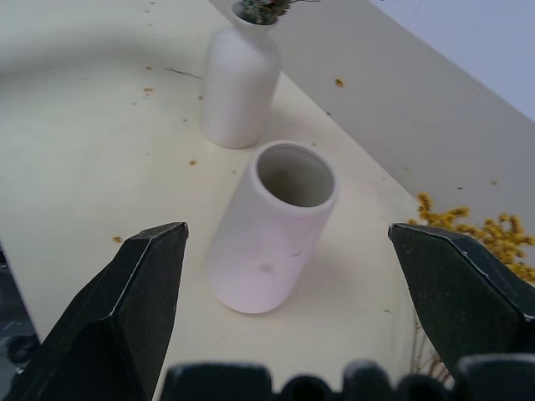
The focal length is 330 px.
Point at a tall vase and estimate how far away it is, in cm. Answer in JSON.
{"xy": [242, 74], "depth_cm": 31.1}
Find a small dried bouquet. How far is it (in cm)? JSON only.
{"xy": [270, 14], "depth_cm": 28.4}
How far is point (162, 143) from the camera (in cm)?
36.4
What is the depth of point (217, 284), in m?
0.265
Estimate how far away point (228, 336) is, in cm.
26.2
